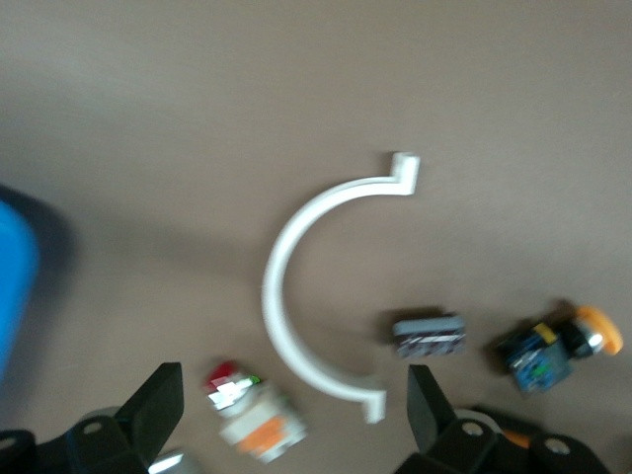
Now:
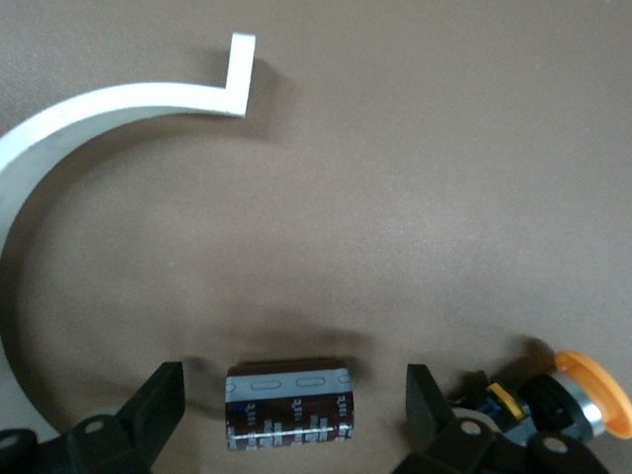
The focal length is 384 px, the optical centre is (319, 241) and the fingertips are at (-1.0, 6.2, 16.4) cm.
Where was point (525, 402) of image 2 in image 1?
[558, 332]
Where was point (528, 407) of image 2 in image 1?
[560, 334]
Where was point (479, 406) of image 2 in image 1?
[527, 338]
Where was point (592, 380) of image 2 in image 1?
[597, 323]
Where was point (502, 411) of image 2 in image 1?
[540, 341]
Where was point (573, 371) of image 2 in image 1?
[585, 318]
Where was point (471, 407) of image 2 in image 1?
[522, 339]
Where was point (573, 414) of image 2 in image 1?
[582, 341]
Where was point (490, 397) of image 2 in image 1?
[534, 333]
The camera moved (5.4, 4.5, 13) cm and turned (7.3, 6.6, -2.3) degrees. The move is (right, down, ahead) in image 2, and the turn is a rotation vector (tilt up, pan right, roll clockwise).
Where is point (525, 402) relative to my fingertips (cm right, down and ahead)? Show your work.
In image 1: (558, 332)
Lens distortion: small, but the shift is too small to rely on once the turn is undone
Depth ~ 15.8 cm
Right of the camera = (x - centre x) * depth / focal length = (525 - 319) * 15.8 / 384 = 8.5 cm
Down from the camera = (y - centre y) * depth / focal length = (402 - 241) * 15.8 / 384 = 6.6 cm
From the fingertips = (right, down, depth) - fingertips = (8.5, 6.6, 15.8) - (-1.0, 6.2, 16.4) = (9.5, 0.4, -0.6) cm
Between the fingers? no
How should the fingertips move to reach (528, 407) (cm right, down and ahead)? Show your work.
In image 1: (560, 334)
Lens distortion: small, but the shift is too small to rely on once the turn is undone
Depth ~ 15.6 cm
Right of the camera = (x - centre x) * depth / focal length = (528 - 319) * 15.6 / 384 = 8.5 cm
Down from the camera = (y - centre y) * depth / focal length = (407 - 241) * 15.6 / 384 = 6.7 cm
From the fingertips = (right, down, depth) - fingertips = (8.5, 6.7, 15.6) - (-1.0, 6.2, 16.4) = (9.5, 0.5, -0.8) cm
Between the fingers? no
